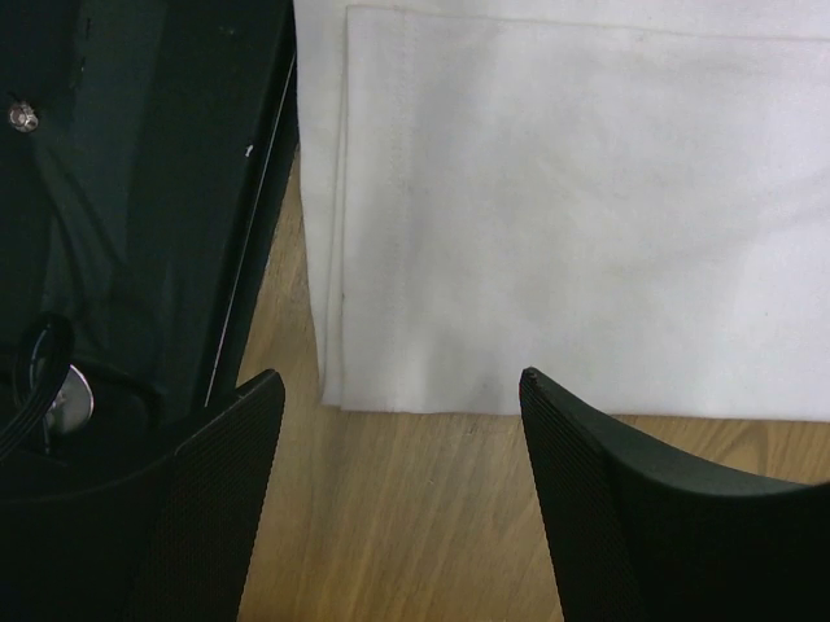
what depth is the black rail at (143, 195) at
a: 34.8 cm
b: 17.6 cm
b: 17.6 cm
